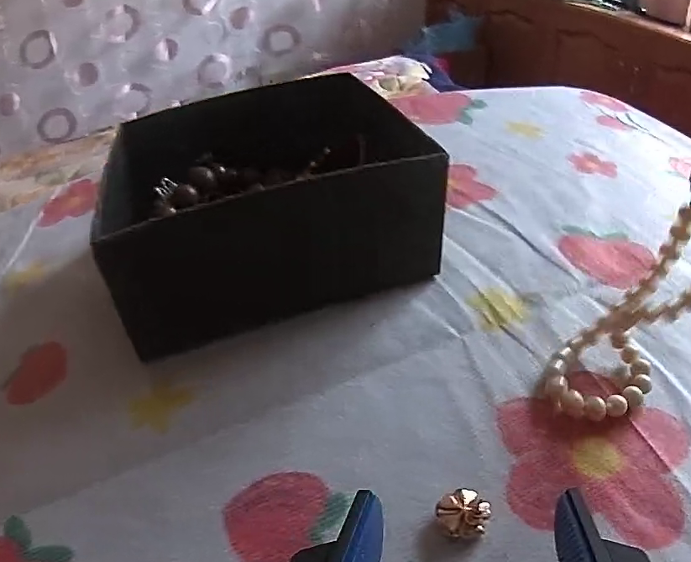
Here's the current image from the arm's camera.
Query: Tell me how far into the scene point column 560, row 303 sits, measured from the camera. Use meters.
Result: 0.198
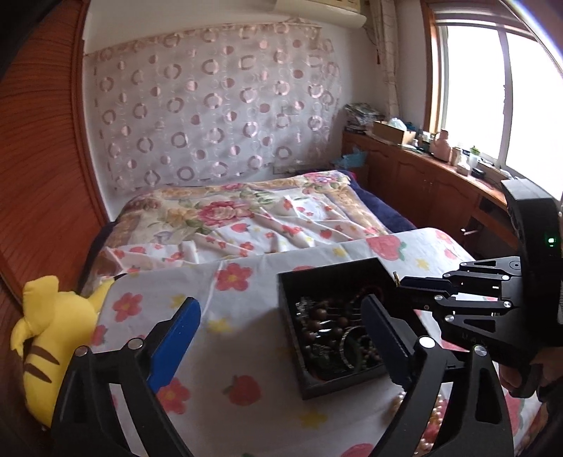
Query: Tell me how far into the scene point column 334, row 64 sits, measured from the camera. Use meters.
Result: 1.537
